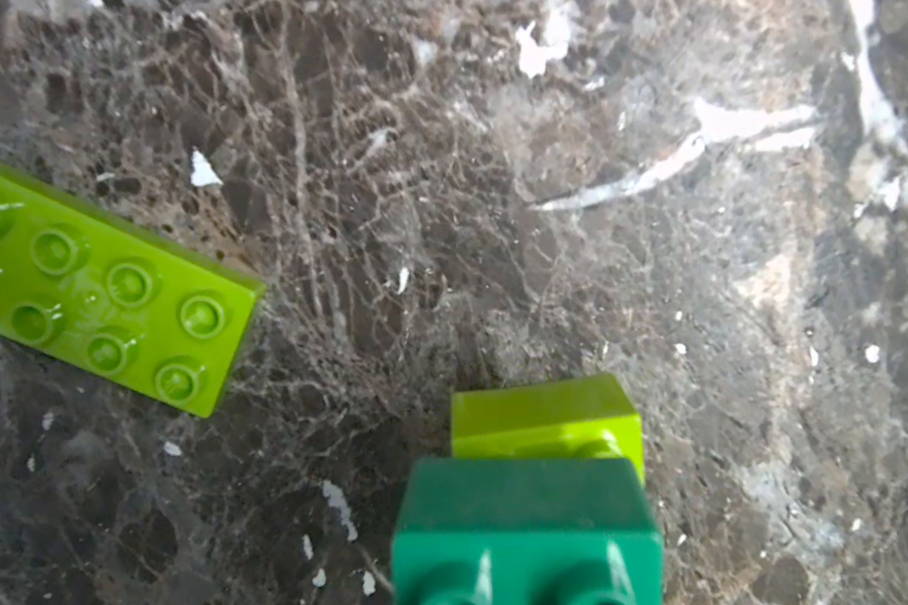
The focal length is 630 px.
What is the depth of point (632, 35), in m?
0.146
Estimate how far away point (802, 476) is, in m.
0.176
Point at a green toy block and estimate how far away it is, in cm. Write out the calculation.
Location: (46, 270)
Endpoints: (59, 358), (117, 218)
Size in pixels = sqrt((117 - 59)**2 + (358 - 218)**2) = 152 px
Actual size ~ 3.3 cm
Distance from the camera = focal length * actual size / size in pixels = 630 * 3.3 / 152 = 13.7 cm
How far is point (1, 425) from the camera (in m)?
0.154
